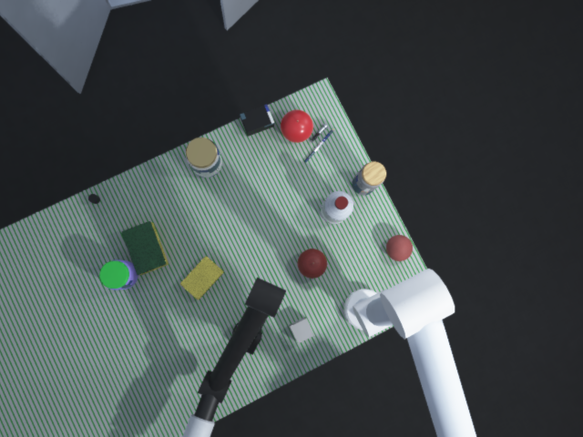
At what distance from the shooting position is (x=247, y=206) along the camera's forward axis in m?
1.353

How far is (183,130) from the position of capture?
2.322 metres

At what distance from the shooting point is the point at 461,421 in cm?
79.7

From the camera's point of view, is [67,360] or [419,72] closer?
[67,360]

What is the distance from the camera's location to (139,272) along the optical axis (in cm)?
128.4

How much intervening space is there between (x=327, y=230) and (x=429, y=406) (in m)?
0.612

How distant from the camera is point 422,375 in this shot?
2.624ft

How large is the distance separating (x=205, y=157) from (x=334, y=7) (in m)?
1.489

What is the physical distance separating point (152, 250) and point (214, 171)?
0.245 meters

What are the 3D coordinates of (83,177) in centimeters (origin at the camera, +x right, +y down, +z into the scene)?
(-88.9, -17.7, 227.7)

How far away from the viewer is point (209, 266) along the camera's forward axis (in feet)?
4.288

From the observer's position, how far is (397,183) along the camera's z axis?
2340mm

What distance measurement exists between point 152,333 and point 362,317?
0.527 metres

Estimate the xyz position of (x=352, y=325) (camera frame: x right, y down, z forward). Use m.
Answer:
(0.151, 0.264, 1.300)

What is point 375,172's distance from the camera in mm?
1230

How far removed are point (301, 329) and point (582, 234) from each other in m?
1.687

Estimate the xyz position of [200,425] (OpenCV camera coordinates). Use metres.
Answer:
(-0.196, 0.447, 1.146)

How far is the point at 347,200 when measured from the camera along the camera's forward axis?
3.994 ft

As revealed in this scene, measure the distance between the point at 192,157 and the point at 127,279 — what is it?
1.052ft
